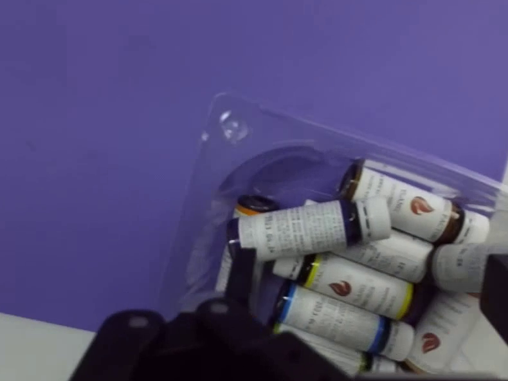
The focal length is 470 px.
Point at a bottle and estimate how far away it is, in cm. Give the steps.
Position in the image: (427, 216)
Endpoints: (403, 231), (422, 189)
Span in pixels = sqrt((422 - 403)^2 + (231 - 189)^2) = 46 px
Physical span: about 2.3 cm
Distance = focal length * physical span / span in pixels = 470 * 2.3 / 46 = 23.5 cm
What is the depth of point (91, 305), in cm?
30.0
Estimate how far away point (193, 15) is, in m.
0.251
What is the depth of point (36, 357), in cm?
31.3
